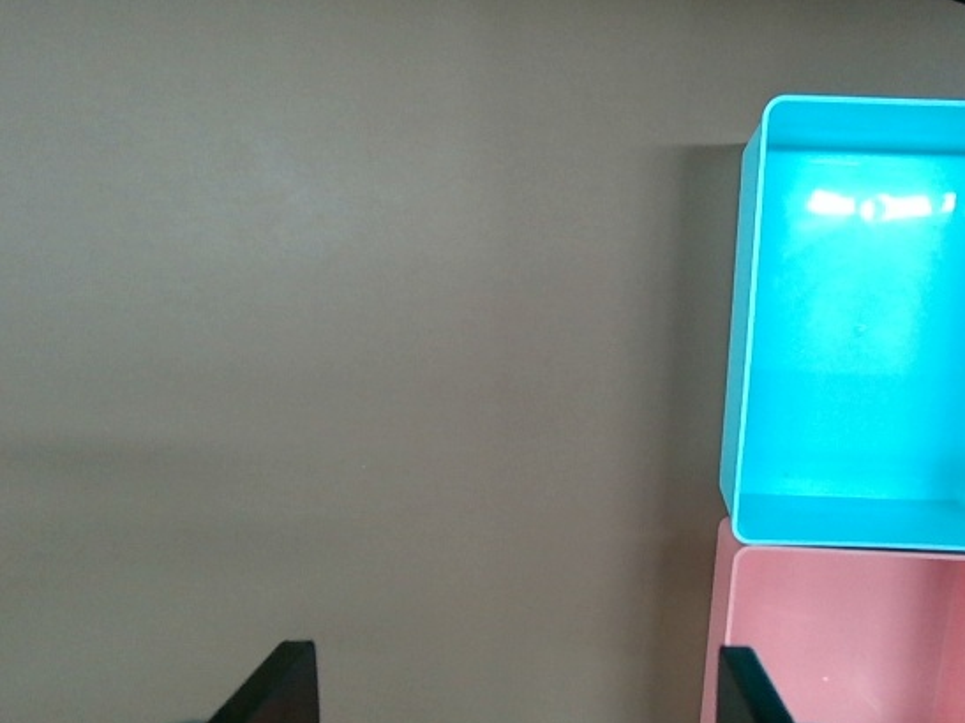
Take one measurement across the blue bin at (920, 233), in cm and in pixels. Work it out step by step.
Actual size ≈ 32.3 cm
Edges: (900, 548), (933, 101)
Apparent size = √((933 - 900)² + (548 - 101)²) = 448 px
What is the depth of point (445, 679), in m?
0.647
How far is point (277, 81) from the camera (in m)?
0.561
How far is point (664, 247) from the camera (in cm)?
57.8
